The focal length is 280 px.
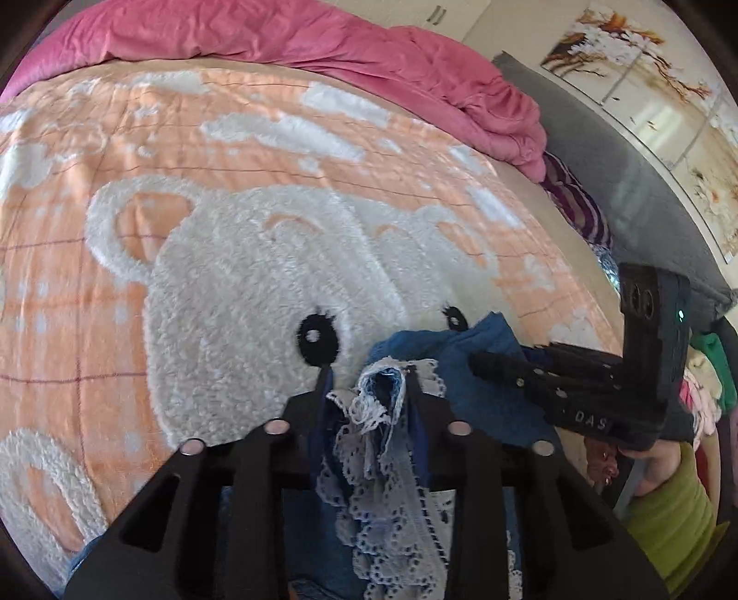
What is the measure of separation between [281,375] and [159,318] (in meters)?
0.07

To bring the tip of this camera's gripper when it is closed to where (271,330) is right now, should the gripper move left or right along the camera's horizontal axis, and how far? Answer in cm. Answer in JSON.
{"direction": "left", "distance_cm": 4.8}

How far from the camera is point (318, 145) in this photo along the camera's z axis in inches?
10.20

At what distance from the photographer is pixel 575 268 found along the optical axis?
50.6 cm

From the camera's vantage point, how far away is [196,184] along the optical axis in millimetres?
160

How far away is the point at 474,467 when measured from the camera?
60 mm

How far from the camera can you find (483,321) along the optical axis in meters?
0.19

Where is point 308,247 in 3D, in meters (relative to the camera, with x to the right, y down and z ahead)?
(-0.037, -0.037, 0.179)

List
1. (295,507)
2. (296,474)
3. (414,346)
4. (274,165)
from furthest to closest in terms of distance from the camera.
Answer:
1. (274,165)
2. (414,346)
3. (295,507)
4. (296,474)

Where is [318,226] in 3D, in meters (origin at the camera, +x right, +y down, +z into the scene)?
(-0.034, -0.055, 0.194)

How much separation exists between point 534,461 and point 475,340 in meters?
0.13

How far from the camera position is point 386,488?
9.6 centimetres

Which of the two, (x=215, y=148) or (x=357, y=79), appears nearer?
(x=215, y=148)

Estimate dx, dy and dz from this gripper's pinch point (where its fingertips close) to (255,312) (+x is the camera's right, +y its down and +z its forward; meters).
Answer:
(-0.057, -0.031, 0.007)

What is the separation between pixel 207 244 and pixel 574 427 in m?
0.23

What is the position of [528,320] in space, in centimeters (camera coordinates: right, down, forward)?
(17.2, 1.7, 26.5)

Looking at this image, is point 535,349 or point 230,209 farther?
point 535,349

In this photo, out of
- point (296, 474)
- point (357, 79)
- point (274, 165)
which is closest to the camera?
point (296, 474)

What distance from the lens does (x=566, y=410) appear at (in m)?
0.12

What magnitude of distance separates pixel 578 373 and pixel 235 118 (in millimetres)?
390

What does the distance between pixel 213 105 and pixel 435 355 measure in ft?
1.11

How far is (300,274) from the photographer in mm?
164

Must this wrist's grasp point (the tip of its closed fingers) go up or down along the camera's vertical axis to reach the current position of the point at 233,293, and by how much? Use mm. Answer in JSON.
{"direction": "up", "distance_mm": 40}

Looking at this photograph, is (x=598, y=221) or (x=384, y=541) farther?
(x=598, y=221)

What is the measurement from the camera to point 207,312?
124mm

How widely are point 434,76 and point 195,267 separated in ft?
2.51

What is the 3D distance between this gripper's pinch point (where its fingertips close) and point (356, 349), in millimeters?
28
